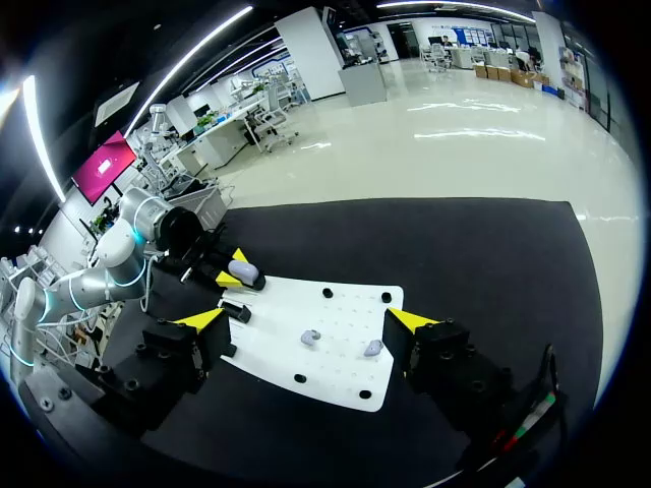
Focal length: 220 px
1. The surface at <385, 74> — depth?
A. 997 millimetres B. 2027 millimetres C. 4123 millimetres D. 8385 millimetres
C
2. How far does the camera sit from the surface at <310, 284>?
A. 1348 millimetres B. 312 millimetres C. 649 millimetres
B
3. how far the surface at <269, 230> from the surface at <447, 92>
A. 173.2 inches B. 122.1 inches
A
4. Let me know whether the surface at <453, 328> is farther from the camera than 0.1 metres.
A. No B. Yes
A
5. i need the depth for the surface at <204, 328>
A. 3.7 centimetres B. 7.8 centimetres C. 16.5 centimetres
B
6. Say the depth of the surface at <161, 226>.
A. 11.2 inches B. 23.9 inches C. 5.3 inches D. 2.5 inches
A
